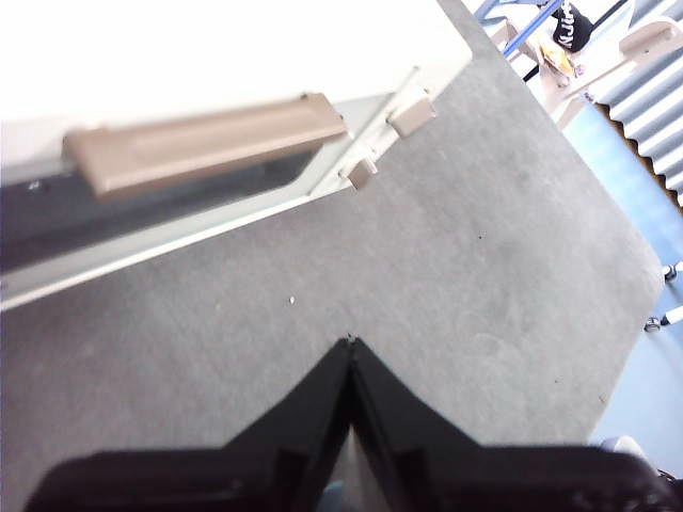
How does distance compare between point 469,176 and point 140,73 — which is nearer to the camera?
point 140,73

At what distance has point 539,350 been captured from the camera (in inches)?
22.09

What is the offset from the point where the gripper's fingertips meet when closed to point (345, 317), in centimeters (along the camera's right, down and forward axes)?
(-0.5, 2.6, 31.8)

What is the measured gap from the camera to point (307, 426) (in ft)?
0.279

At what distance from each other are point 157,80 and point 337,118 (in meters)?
0.097

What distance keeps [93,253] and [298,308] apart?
0.173 m

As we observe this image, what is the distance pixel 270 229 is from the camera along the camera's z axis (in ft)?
1.443

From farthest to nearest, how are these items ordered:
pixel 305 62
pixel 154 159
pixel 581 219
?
pixel 581 219, pixel 305 62, pixel 154 159

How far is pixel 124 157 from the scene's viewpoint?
7.53 inches

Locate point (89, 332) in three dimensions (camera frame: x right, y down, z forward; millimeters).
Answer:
(-176, 51, 329)

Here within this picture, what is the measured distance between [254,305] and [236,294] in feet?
0.056

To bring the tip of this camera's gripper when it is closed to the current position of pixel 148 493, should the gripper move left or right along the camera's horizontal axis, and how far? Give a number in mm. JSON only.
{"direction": "left", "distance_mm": 22}

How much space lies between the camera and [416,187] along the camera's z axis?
0.573 m

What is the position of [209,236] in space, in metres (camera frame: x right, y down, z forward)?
(-0.112, -0.016, 0.388)

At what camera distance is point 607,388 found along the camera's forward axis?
1.952 ft

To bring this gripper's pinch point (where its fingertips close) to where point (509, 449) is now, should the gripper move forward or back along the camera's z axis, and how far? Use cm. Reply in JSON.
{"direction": "back", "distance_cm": 6.7}

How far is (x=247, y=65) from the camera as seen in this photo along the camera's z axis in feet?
0.758

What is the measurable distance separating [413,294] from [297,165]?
0.678 ft

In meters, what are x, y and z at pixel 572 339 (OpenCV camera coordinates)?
(0.276, 0.103, 0.602)

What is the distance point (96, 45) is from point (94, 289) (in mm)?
199

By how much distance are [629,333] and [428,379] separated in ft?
1.234

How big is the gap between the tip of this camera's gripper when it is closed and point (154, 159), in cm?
13.0

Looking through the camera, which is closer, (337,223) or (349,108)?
(349,108)

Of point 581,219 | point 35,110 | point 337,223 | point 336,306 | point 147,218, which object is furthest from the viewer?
point 581,219

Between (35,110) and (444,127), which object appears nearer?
(35,110)

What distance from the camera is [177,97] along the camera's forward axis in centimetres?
20.6

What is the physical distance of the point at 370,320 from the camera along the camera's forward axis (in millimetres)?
455
